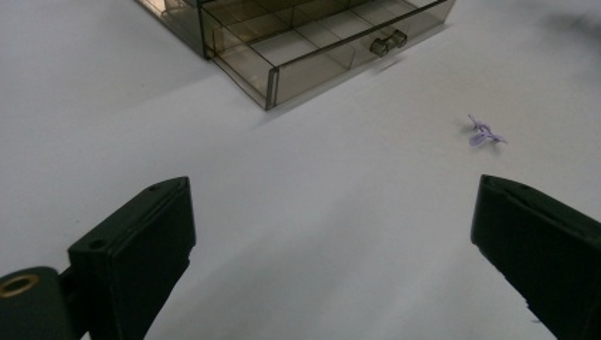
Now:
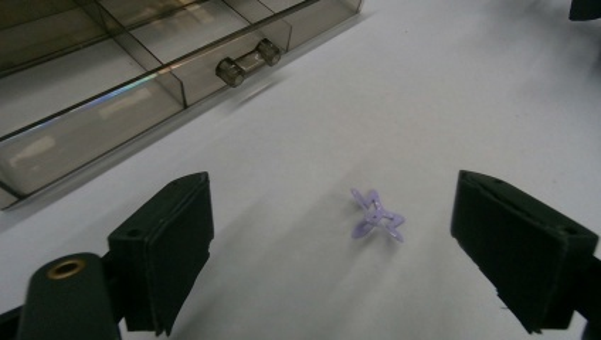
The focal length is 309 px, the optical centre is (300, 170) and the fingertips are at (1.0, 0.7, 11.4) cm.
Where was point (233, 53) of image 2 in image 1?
[379, 37]
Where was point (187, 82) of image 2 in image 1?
[357, 50]
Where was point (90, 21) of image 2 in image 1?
[278, 21]
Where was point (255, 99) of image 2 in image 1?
[389, 69]
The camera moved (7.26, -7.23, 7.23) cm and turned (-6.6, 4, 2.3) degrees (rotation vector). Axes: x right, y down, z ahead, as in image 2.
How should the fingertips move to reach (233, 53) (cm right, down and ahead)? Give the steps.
In image 1: (379, 37)
Lens distortion: small
Without the rotation = (379, 37) rotated by (6.6, -4, -2.3) degrees = (354, -8)
Disparity in x = 354 − 233 = 121 px
Pixels from centre = 354 − 300 = 54 px
Depth = (focal length × move right − pixels from centre × move ahead) ÷ disparity = (309 × 7.26 − 54 × 7.23) ÷ 121 = (2243.34 − 390.42) ÷ 121 = 1852.92 ÷ 121 = 15.3 cm
Right of the camera = (x − centre x) × depth ÷ focal length = (233 − 300) × 15.3 ÷ 309 = -3.3 cm
Down from the camera = (y − centre y) × depth ÷ focal length = (53 − 170) × 15.3 ÷ 309 = -5.8 cm
From the fingertips = (right, down, depth) − fingertips = (-3.3, -5.8, 15.3) − (1.0, 0.7, 11.4) = (-4.3, -6.5, 3.9) cm
If I closed now, would that point be between the fingertips? no
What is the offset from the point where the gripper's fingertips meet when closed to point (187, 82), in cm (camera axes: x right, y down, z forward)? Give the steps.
In image 1: (357, 50)
Lens distortion: small
Without the rotation = (357, 50) rotated by (6.6, -4, -2.3) degrees = (332, 7)
Disparity in x = 332 − 187 = 145 px
Pixels from centre = 332 − 300 = 32 px
Depth = (focal length × move right − pixels from centre × move ahead) ÷ disparity = (309 × 7.26 − 32 × 7.23) ÷ 145 = (2243.34 − 231.36) ÷ 145 = 2011.98 ÷ 145 = 13.9 cm
Right of the camera = (x − centre x) × depth ÷ focal length = (187 − 300) × 13.9 ÷ 309 = -5.1 cm
Down from the camera = (y − centre y) × depth ÷ focal length = (82 − 170) × 13.9 ÷ 309 = -4.0 cm
From the fingertips = (right, down, depth) − fingertips = (-5.1, -4.0, 13.9) − (1.0, 0.7, 11.4) = (-6.1, -4.7, 2.5) cm
If I closed now, would that point be between the fingertips? no
